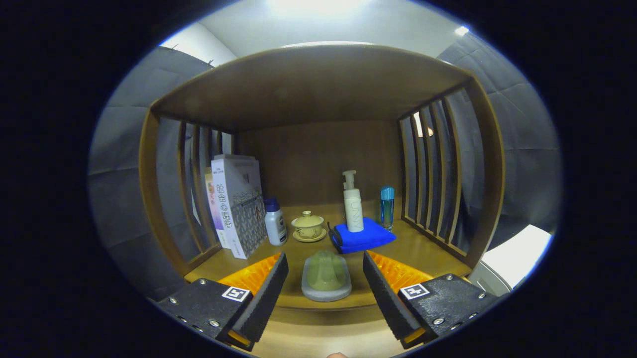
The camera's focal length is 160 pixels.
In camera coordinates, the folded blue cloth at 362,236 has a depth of 354 mm.
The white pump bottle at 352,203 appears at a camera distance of 394 mm.
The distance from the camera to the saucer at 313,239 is 369 mm.
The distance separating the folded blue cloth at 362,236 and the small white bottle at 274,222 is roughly 203 mm.
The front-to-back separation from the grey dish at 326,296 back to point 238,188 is 136 mm.
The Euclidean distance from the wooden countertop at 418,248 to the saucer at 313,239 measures 244 mm.
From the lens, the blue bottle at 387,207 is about 384 mm away.
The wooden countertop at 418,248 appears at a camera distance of 283 mm.
